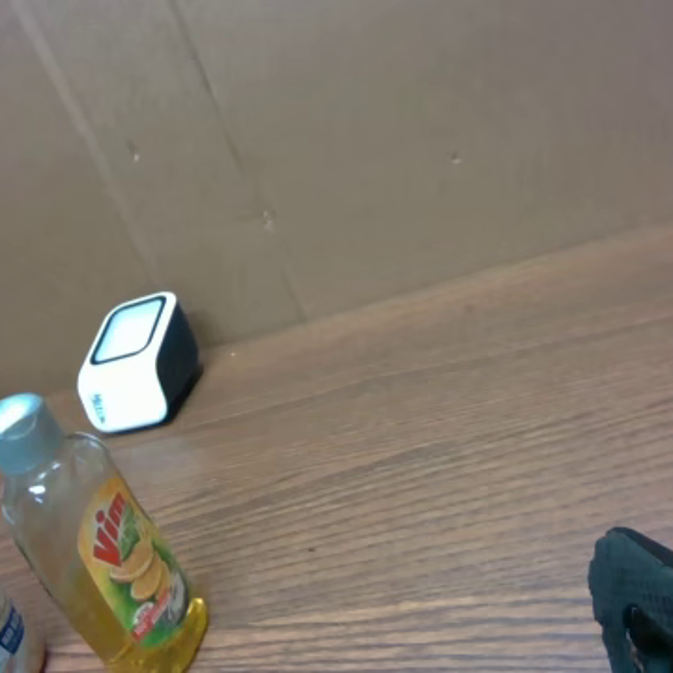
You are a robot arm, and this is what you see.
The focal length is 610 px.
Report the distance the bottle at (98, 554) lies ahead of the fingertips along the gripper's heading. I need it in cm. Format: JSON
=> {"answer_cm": 14.1}
